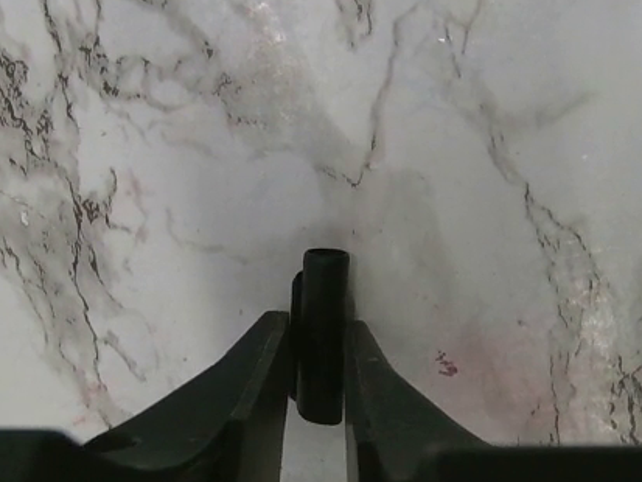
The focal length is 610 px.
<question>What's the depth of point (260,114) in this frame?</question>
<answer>Roughly 14.6 centimetres.</answer>
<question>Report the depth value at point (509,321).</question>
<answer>Roughly 14.8 centimetres.</answer>
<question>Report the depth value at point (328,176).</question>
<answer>Roughly 14.6 centimetres.</answer>
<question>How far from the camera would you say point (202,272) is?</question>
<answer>Roughly 15.4 centimetres.</answer>
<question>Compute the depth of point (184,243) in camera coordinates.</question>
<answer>Roughly 15.3 centimetres.</answer>
